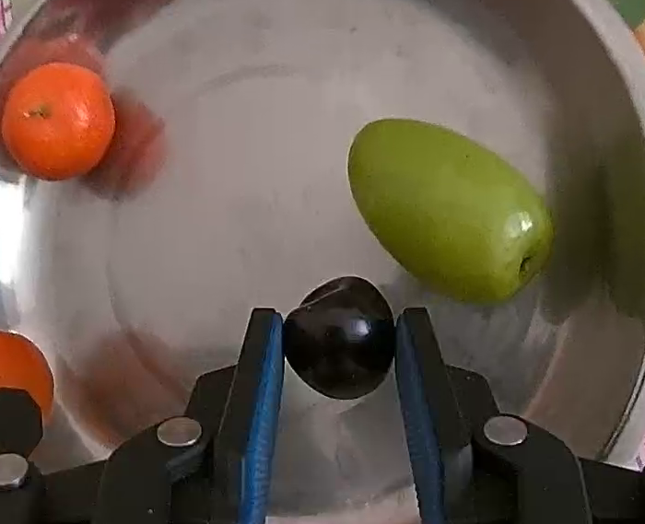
measured depth of the point at column 371, row 340 - 11.7 centimeters
the point at column 42, row 257 observed depth - 19.0 centimeters
the point at column 409, row 225 distance from viewpoint - 13.0 centimeters
the point at column 280, row 113 z distance from camera - 17.3 centimeters
point-to-point distance the point at column 351, row 332–the point at column 352, row 173 - 4.5 centimeters
distance camera to the point at column 152, row 415 - 17.5 centimeters
est. distance the point at column 409, row 225 to the point at column 371, row 340 - 3.0 centimeters
